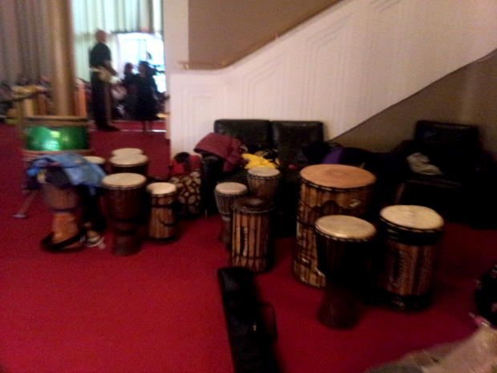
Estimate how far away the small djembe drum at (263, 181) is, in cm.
332.4
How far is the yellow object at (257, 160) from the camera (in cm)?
390.4
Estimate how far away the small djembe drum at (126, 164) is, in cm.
346.5
